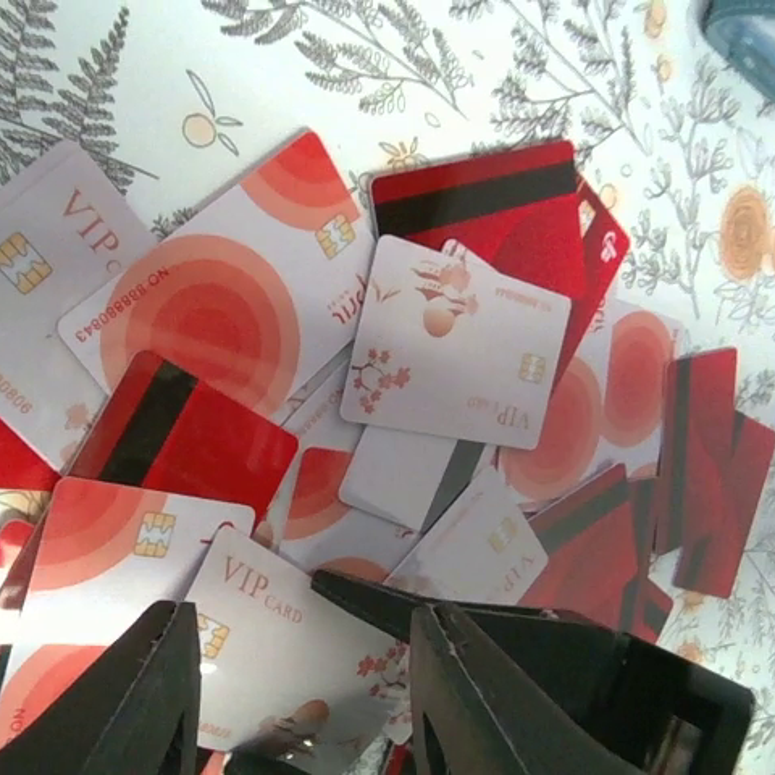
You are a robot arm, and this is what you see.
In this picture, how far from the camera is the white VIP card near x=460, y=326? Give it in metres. 0.217 m
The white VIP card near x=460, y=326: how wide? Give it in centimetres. 5.6 cm
